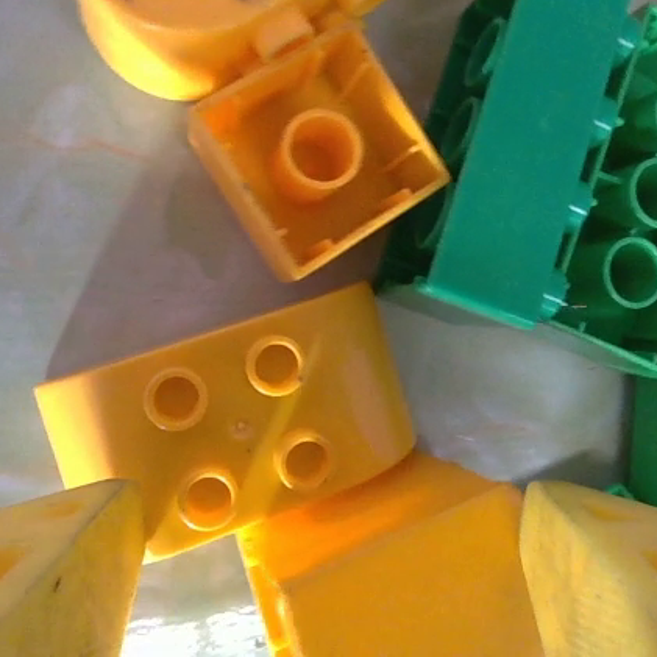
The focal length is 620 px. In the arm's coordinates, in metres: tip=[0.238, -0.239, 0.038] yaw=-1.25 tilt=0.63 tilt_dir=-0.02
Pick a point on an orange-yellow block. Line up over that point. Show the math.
Orange-yellow block: pixel (372, 579)
Spot straight below the gripper: (321, 464)
Gap right in the picture ≈ 0.003 m
Gap up in the picture ≈ -0.013 m
Picture right, in the arm's axes = (cos(yaw), sin(yaw)) = (cos(-1.25), sin(-1.25)) = (0.315, -0.949)
Picture up, in the arm's axes = (-sin(yaw), cos(yaw)) = (0.949, 0.315)
Move = gap right · picture right + gap up · picture up = 0.003 · (0.315, -0.949) + (-0.013) · (0.949, 0.315) = (-0.011, -0.007) m
Target = tip + move = (0.238, -0.239) + (-0.011, -0.007) = (0.227, -0.246) m
Distance to move = √((-0.011)² + (-0.007)²) = 0.013 m
Already lined up (within 0.02 m)? 0.013 < 0.02, so yes
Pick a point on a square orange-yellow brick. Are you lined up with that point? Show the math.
Square orange-yellow brick: pixel (317, 150)
Spot straight below the gripper: (321, 464)
Gap right in the picture ≈ -0.003 m
Gap up in the picture ≈ 0.052 m
Picture right, in the arm's axes = (cos(yaw), sin(yaw)) = (cos(-1.25), sin(-1.25)) = (0.315, -0.949)
Picture up, in the arm's axes = (-sin(yaw), cos(yaw)) = (0.949, 0.315)
Move = gap right · picture right + gap up · picture up = -0.003 · (0.315, -0.949) + 0.052 · (0.949, 0.315) = (0.048, 0.019) m
Target = tip + move = (0.238, -0.239) + (0.048, 0.019) = (0.286, -0.220) m
Distance to move = √(0.048² + 0.019²) = 0.052 m
Lined up (within 0.02 m)? 0.052 ≥ 0.02, so no
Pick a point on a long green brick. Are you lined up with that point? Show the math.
Long green brick: pixel (528, 127)
Spot straight below the gripper: (321, 464)
Gap right in the picture ≈ 0.029 m
Gap up in the picture ≈ 0.055 m
Picture right, in the arm's axes = (cos(yaw), sin(yaw)) = (cos(-1.25), sin(-1.25)) = (0.315, -0.949)
Picture up, in the arm's axes = (-sin(yaw), cos(yaw)) = (0.949, 0.315)
Move = gap right · picture right + gap up · picture up = 0.029 · (0.315, -0.949) + 0.055 · (0.949, 0.315) = (0.061, -0.010) m
Target = tip + move = (0.238, -0.239) + (0.061, -0.010) = (0.299, -0.249) m
Distance to move = √(0.061² + (-0.010)²) = 0.062 m
Lined up (within 0.02 m)? 0.062 ≥ 0.02, so no
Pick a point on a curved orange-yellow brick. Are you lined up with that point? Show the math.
Curved orange-yellow brick: pixel (231, 415)
Spot straight below the gripper: (321, 464)
Gap right in the picture ≈ -0.015 m
Gap up in the picture ≈ 0.008 m
Picture right, in the arm's axes = (cos(yaw), sin(yaw)) = (cos(-1.25), sin(-1.25)) = (0.315, -0.949)
Picture up, in the arm's axes = (-sin(yaw), cos(yaw)) = (0.949, 0.315)
Move = gap right · picture right + gap up · picture up = -0.015 · (0.315, -0.949) + 0.008 · (0.949, 0.315) = (0.003, 0.017) m
Target = tip + move = (0.238, -0.239) + (0.003, 0.017) = (0.241, -0.222) m
Distance to move = √(0.003² + 0.017²) = 0.017 m
Lined up (within 0.02 m)? 0.017 < 0.02, so yes
